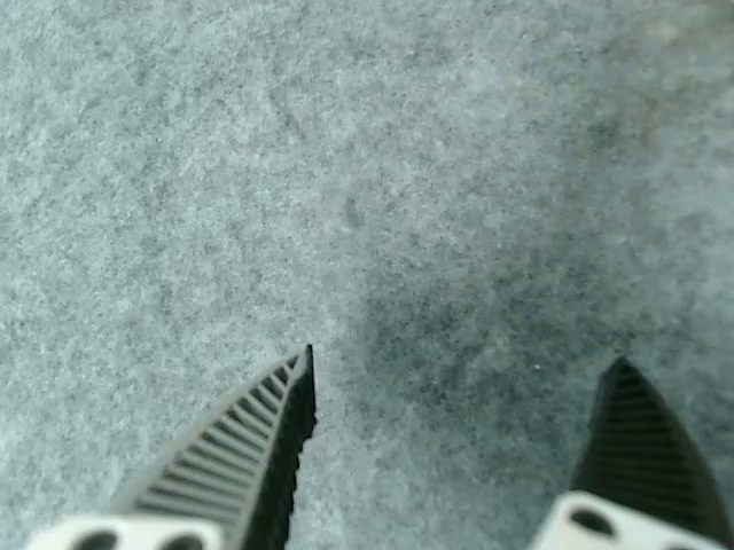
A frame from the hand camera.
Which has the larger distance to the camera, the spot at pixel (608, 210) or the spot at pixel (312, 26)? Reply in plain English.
I'd go with the spot at pixel (312, 26).
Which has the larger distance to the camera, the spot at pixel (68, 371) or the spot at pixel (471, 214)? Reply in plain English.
I'd go with the spot at pixel (68, 371).
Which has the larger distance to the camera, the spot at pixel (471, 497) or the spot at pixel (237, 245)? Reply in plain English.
I'd go with the spot at pixel (237, 245).
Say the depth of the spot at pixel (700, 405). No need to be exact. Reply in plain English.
120 millimeters or so.
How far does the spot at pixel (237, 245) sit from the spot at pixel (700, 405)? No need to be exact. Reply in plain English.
~124 millimeters
